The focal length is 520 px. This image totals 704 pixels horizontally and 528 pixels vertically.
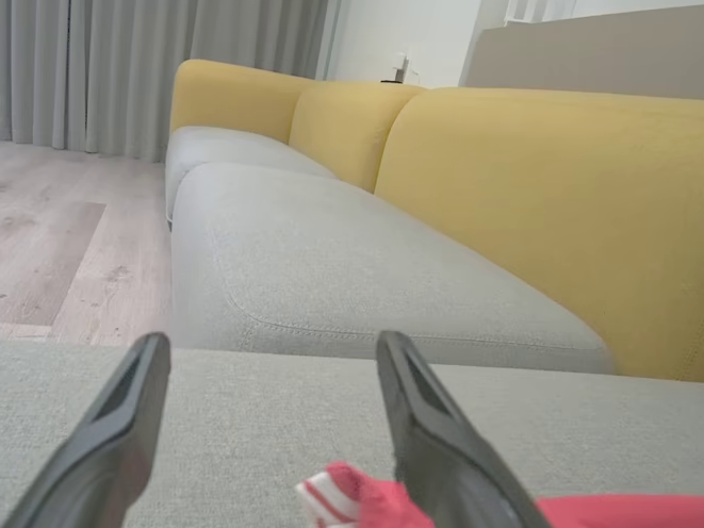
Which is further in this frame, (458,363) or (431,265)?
(431,265)

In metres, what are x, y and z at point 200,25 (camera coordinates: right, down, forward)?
(-0.955, -1.511, 3.295)

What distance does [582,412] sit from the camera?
0.419 metres

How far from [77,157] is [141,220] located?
143.6 cm

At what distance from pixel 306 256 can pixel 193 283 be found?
0.183 metres

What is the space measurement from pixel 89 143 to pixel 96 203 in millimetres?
1405

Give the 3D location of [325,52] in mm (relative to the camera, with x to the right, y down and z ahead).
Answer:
(-184, -1369, 3506)

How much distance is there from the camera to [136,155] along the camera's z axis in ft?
11.076

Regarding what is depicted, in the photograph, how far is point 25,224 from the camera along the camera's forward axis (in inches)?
65.56

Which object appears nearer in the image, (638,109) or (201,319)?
(201,319)

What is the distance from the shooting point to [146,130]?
132.13 inches

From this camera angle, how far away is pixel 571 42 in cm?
147.3

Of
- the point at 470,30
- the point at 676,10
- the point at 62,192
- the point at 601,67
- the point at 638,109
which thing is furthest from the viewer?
the point at 62,192

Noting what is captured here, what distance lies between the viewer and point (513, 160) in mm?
1099

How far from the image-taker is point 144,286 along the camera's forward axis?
1386 mm

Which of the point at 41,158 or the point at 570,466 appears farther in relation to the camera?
the point at 41,158

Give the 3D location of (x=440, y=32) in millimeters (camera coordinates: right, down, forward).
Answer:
(320, -864, 2088)

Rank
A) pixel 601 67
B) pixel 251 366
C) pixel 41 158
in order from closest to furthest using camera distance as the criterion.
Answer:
pixel 251 366
pixel 601 67
pixel 41 158

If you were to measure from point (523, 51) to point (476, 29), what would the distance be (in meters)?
0.299

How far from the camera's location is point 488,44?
5.969 ft

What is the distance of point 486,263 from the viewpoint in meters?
0.954

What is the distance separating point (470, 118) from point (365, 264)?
2.247 feet

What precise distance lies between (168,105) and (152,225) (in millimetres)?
1698
